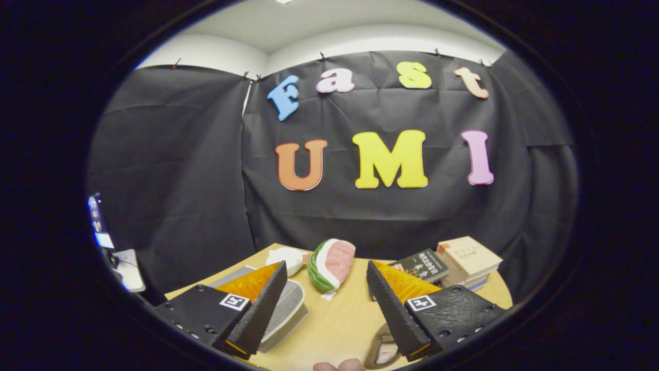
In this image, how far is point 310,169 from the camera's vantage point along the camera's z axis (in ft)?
2.91

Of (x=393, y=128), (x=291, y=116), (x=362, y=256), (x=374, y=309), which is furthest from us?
(x=291, y=116)

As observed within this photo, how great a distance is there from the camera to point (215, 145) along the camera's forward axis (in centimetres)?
85.0

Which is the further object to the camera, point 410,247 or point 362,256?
point 362,256

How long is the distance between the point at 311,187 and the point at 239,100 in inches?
38.77

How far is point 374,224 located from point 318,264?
0.39 m

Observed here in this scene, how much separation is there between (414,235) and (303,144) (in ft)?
2.65

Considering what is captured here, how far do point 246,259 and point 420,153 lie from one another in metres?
1.05

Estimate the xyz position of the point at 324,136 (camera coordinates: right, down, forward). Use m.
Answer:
(-0.052, -0.321, 0.855)

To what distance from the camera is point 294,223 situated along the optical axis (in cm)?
93.4

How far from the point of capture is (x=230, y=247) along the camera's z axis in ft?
2.98

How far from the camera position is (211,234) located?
81.5 cm

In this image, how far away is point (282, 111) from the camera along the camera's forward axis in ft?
3.07

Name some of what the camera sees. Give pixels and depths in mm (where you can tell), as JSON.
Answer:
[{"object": "label", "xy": [383, 351]}, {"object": "dark book", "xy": [424, 264], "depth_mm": 436}, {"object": "light wooden table", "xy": [340, 319]}]

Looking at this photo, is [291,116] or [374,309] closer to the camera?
[374,309]

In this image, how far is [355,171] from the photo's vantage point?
2.646ft

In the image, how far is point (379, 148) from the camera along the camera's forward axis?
2.470 feet

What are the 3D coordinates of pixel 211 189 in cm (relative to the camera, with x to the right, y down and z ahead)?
(-78.0, 0.8, 84.0)
